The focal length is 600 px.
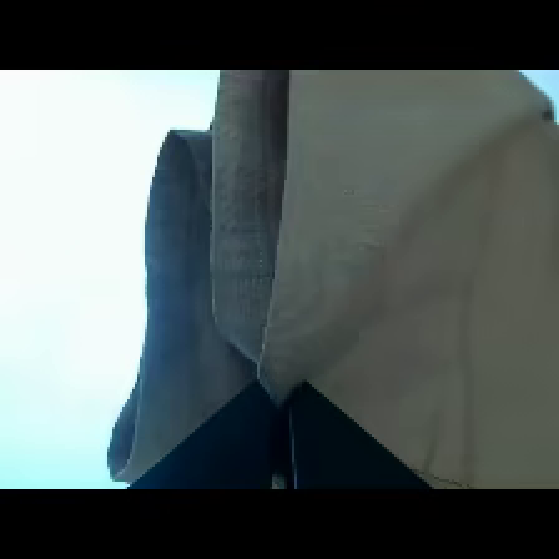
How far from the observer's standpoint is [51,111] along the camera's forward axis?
224 mm

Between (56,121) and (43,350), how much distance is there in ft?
0.284

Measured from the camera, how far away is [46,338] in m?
0.225

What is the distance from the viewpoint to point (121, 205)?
0.232m

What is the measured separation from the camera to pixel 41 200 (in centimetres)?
22.3

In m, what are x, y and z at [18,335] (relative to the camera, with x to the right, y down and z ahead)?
(-0.089, 0.017, 0.222)

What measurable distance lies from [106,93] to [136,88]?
0.012 meters

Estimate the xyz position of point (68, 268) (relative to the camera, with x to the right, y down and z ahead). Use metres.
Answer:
(-0.072, -0.008, 0.226)

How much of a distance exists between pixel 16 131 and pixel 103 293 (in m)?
0.067

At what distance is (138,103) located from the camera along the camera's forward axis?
235mm

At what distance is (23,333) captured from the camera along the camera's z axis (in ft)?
0.729

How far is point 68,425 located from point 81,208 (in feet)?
0.272

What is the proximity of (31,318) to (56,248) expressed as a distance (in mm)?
28

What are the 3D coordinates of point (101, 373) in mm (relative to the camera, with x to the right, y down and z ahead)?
(-61, 32, 230)

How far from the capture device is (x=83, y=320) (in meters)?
0.228

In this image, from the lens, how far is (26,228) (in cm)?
22.1

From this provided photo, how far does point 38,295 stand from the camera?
22.3cm

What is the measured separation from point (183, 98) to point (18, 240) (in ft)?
0.280
